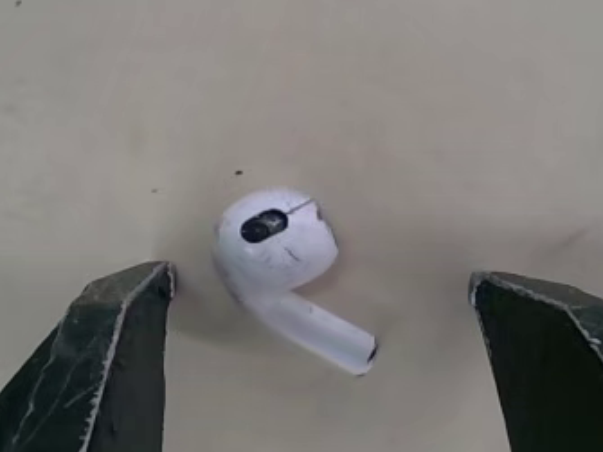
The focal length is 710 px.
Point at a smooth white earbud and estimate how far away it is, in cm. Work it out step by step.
Position in the image: (274, 240)
Opposite edges: (252, 193), (315, 352)
Size in the image = sqrt((315 - 252)^2 + (352 - 193)^2) = 171 px
Physical size ≈ 2.7 cm
Depth = focal length * physical size / size in the image = 710 * 2.7 / 171 = 11.2 cm
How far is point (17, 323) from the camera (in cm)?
11.0
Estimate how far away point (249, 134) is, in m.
0.109
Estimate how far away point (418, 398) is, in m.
0.112
